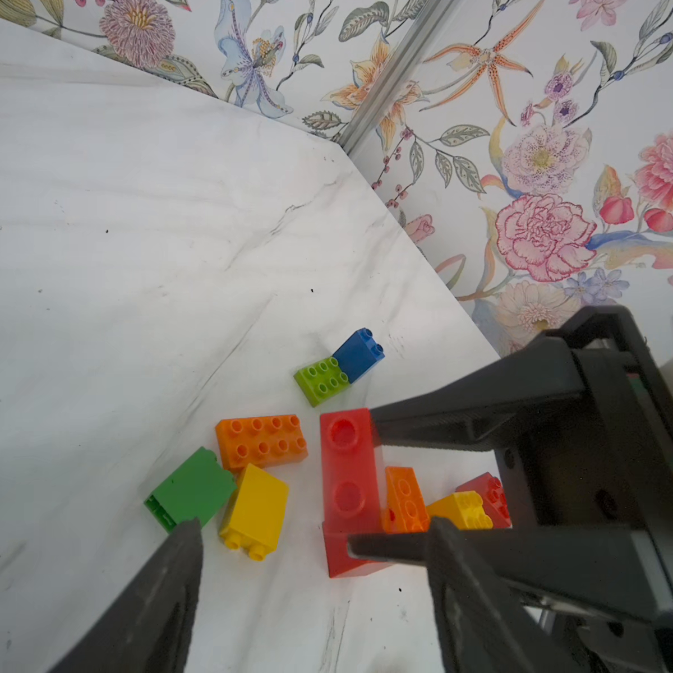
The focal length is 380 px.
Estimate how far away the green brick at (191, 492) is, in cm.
20.0
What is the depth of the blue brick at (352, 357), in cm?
34.5
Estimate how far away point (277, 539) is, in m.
0.22
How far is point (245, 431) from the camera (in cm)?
25.7
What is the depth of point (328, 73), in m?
0.70
